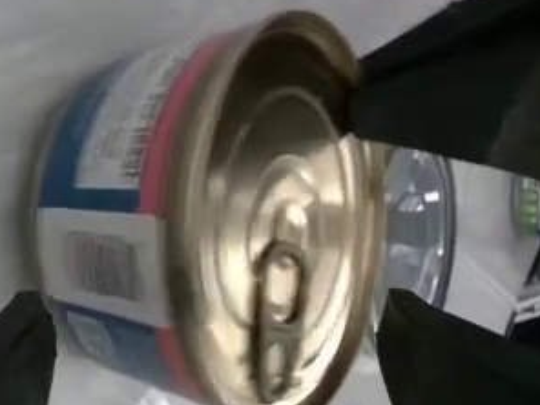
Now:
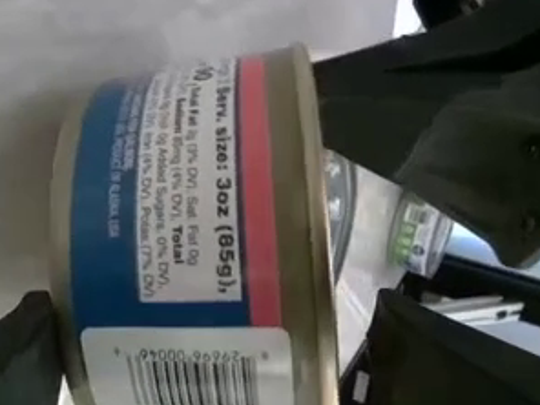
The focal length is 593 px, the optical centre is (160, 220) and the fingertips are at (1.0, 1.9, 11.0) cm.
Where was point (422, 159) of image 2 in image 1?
[512, 136]
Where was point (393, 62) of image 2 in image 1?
[448, 33]
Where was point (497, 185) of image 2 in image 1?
out of view
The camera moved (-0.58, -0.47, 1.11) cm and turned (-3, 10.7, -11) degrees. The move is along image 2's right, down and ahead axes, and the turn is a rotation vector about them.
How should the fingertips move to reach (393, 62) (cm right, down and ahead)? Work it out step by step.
Same point in image 1: (448, 33)
Lens distortion: small
Corrected for the turn = (448, 33) rotated by (3, -10.7, 11) degrees = (355, 59)
Disparity in x = 355 - 393 = -38 px
Pixels from centre = 355 - 160 = 195 px
Depth = (focal length * move right - pixels from centre * move ahead) / disparity = (593 * (-0.58) - 195 * 1.11) / (-38) = (-343.94 - 216.45) / (-38) = -560.39 / (-38) = 14.7 cm
Right of the camera = (x - centre x) * depth / focal length = (393 - 160) * 14.7 / 593 = 5.8 cm
Down from the camera = (y - centre y) * depth / focal length = (62 - 220) * 14.7 / 593 = -3.9 cm
From the fingertips = (right, down, depth) - fingertips = (5.8, -3.9, 14.7) - (1.0, 1.9, 11.0) = (4.8, -5.8, 3.7) cm
Would closing now pinch that exact spot? no
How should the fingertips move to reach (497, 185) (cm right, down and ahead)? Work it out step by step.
Same point in image 1: out of view, so can't triangulate
Depth ≈ 15.1 cm
Right of the camera = (x - centre x) * depth / focal length = (497 - 160) * 15.1 / 593 = 8.6 cm
Down from the camera = (y - centre y) * depth / focal length = (185 - 220) * 15.1 / 593 = -0.9 cm
From the fingertips = (right, down, depth) - fingertips = (8.6, -0.9, 15.1) - (1.0, 1.9, 11.0) = (7.6, -2.8, 4.1) cm
Would closing now pinch that exact spot? no
